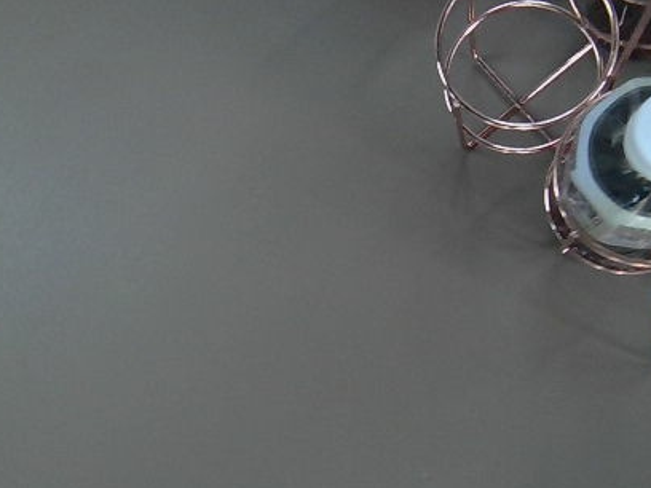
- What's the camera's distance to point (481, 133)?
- About 51.2 centimeters
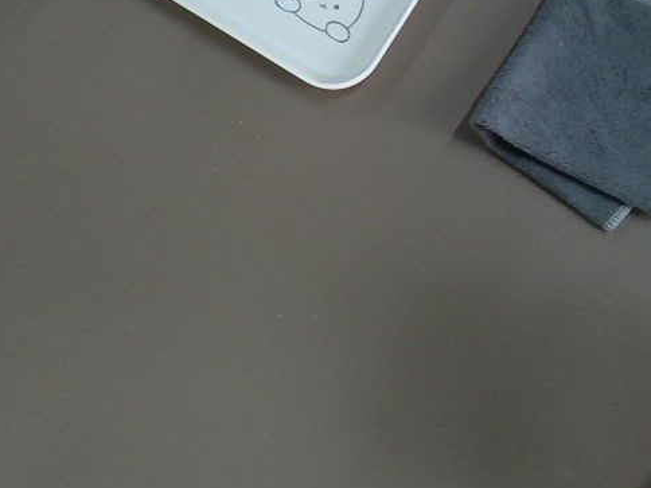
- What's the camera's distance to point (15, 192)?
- About 45.7 centimeters
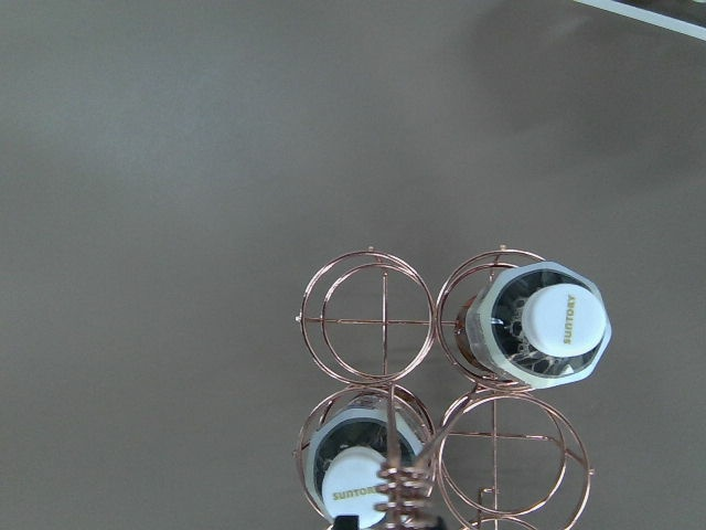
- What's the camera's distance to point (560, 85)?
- About 46.2 centimeters
